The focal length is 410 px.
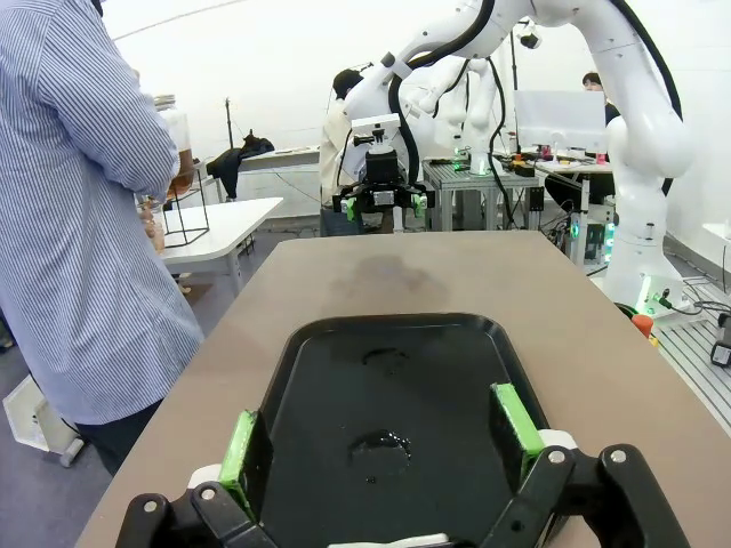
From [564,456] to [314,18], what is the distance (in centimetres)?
409.0

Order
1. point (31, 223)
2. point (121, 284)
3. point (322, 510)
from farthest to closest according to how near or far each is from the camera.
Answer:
point (121, 284)
point (31, 223)
point (322, 510)

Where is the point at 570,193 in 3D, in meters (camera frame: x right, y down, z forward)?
(1.391, -0.737, 2.650)

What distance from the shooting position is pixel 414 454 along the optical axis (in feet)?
1.118

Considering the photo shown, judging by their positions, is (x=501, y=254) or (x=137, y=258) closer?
(x=137, y=258)

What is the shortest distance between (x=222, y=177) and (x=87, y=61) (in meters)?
2.976

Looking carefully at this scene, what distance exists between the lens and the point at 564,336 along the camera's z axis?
49.1 centimetres

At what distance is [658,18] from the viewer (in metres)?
2.114

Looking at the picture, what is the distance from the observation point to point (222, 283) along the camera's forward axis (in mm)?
2956

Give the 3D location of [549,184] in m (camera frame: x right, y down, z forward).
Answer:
(1.307, -0.842, 2.817)

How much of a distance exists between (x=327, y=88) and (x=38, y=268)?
12.122ft

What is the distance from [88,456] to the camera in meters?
1.319

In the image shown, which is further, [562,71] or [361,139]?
[562,71]

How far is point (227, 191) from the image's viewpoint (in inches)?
122.83

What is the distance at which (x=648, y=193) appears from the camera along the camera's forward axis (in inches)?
25.84

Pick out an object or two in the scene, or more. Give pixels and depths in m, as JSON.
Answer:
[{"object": "tray", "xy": [457, 355], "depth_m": 0.473}]

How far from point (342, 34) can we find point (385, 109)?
3317mm

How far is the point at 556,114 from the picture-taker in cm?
220.6
